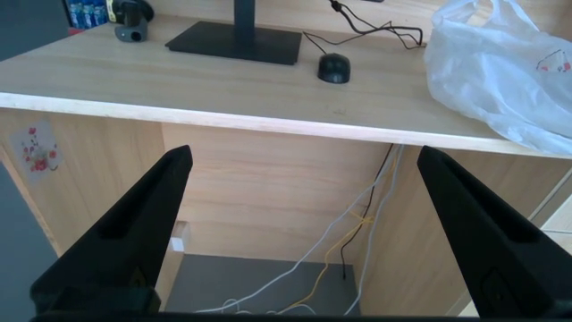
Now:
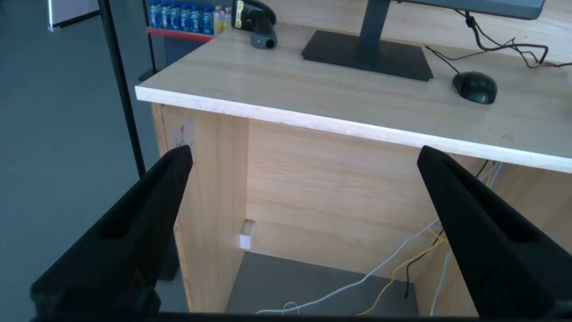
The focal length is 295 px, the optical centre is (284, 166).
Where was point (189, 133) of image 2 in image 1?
[45, 136]
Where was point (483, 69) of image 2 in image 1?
[356, 51]
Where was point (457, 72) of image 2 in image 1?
[323, 55]
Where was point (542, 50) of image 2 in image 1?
[417, 32]
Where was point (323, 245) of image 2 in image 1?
[259, 238]
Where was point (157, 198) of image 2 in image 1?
on the gripper
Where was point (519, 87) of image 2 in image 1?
[383, 65]
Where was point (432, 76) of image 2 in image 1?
[296, 60]
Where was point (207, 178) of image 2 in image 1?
[93, 180]
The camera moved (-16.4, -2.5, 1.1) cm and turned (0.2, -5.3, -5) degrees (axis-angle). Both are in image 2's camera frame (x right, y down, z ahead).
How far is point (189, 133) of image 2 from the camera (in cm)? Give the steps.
Same point in image 1: (45, 136)
Lens distortion: small
Without the rotation = (45, 136) rotated by (-0.2, 5.3, 5) degrees = (90, 121)
Parallax in x = 90 − 189 = -99 px
Pixels from centre = 90 − 284 = -194 px
Depth = (focal length × move right − pixels from centre × move ahead) / parallax = (295 × (-16.4) − (-194) × 1.1) / (-99) = (-4838 − (-213.4)) / (-99) = -4624.6 / (-99) = 46.7 cm
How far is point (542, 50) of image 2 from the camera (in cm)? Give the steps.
Same point in image 1: (417, 32)
Lens distortion: small
Without the rotation = (417, 32) rotated by (-0.2, 5.3, 5) degrees = (463, 40)
Parallax in x = 463 − 542 = -79 px
Pixels from centre = 463 − 284 = 179 px
Depth = (focal length × move right − pixels from centre × move ahead) / parallax = (295 × (-16.4) − 179 × 1.1) / (-79) = (-4838 − 196.9) / (-79) = -5034.9 / (-79) = 63.7 cm
